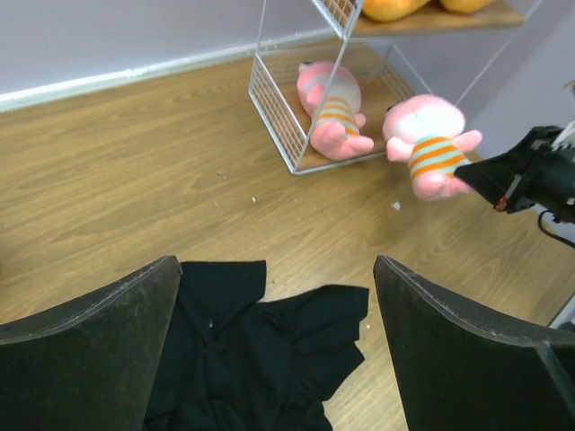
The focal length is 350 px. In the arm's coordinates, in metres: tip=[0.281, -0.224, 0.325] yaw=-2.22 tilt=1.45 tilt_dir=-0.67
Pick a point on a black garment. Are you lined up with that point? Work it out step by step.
Black garment: pixel (246, 365)
Going straight down, the gripper lands at: (225, 371)
Gap right in the picture ≈ 0.023 m
Gap up in the picture ≈ 0.009 m
Picture right, in the arm's axes = (cos(yaw), sin(yaw)) = (cos(-2.22), sin(-2.22)) = (-0.605, -0.797)
Picture up, in the arm's axes = (-sin(yaw), cos(yaw)) = (0.797, -0.605)
Move = gap right · picture right + gap up · picture up = 0.023 · (-0.605, -0.797) + 0.009 · (0.797, -0.605) = (-0.007, -0.024) m
Goal = tip + move = (0.281, -0.224) + (-0.007, -0.024) = (0.274, -0.248) m
Distance to move = √((-0.007)² + (-0.024)²) = 0.025 m
Lined up (within 0.02 m)? 0.025 ≥ 0.02, so no
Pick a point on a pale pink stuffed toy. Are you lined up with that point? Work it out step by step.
Pale pink stuffed toy: pixel (424, 126)
Going straight down, the gripper lands at: (225, 371)
Gap right in the picture ≈ 0.243 m
Gap up in the picture ≈ 0.322 m
Picture right, in the arm's axes = (cos(yaw), sin(yaw)) = (cos(-2.22), sin(-2.22)) = (-0.605, -0.797)
Picture up, in the arm's axes = (-sin(yaw), cos(yaw)) = (0.797, -0.605)
Move = gap right · picture right + gap up · picture up = 0.243 · (-0.605, -0.797) + 0.322 · (0.797, -0.605) = (0.110, -0.388) m
Goal = tip + move = (0.281, -0.224) + (0.110, -0.388) = (0.391, -0.612) m
Distance to move = √(0.110² + (-0.388)²) = 0.403 m
Lined up (within 0.02 m)? 0.403 ≥ 0.02, so no
